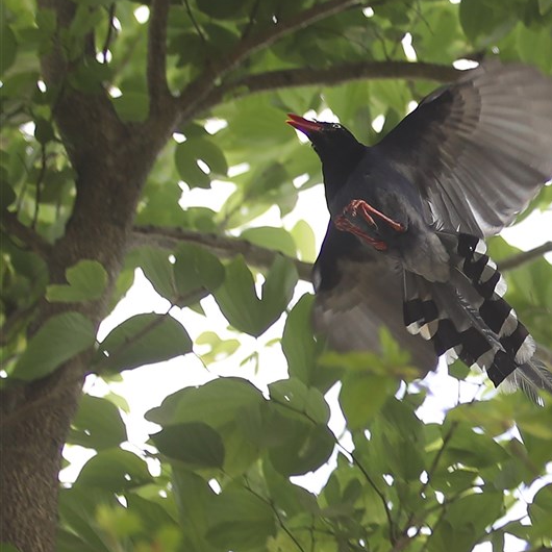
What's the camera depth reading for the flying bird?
1.58 m.
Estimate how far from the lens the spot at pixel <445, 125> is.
1.61 m.
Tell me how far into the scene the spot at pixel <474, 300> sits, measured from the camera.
1.48 m.
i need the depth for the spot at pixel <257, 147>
1.82 m.
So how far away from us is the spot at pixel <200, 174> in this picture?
1.72 m.
